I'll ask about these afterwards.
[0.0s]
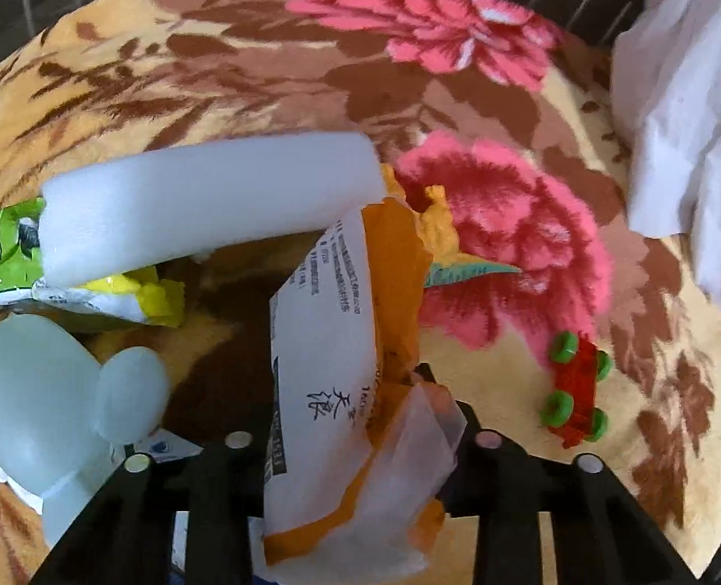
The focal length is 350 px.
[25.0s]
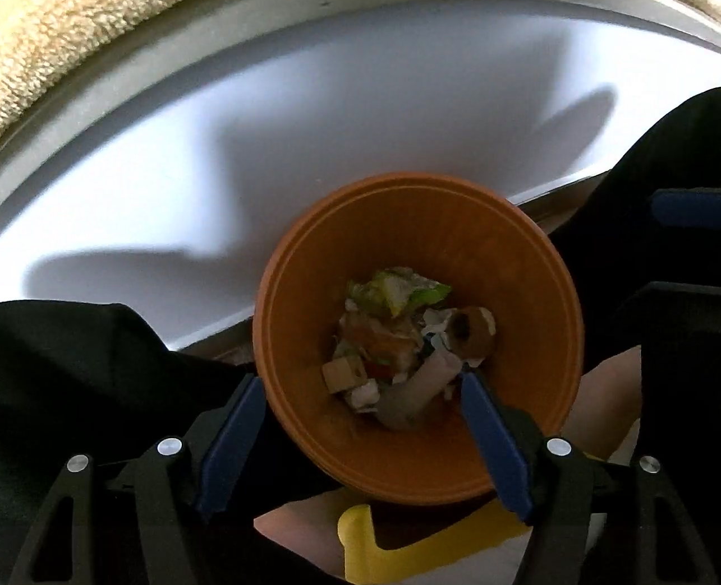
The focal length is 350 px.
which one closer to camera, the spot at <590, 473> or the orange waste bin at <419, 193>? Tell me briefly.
The spot at <590, 473> is nearer.
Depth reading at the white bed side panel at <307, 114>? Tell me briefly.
Roughly 0.164m from the viewpoint.
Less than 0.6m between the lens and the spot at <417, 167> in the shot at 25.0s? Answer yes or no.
yes
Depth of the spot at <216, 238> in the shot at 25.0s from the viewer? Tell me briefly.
I'd say 0.234m.
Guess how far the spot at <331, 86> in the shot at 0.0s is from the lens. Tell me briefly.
Approximately 0.223m.
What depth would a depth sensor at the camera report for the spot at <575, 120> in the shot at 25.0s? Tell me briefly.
The spot at <575, 120> in the shot at 25.0s sits about 0.275m away.
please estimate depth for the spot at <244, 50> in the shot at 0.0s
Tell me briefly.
Roughly 0.222m.
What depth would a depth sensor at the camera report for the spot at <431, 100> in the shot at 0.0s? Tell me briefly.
The spot at <431, 100> in the shot at 0.0s sits about 0.241m away.
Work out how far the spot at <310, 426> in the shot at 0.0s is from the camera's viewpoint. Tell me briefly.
The camera is 0.065m from the spot at <310, 426> in the shot at 0.0s.
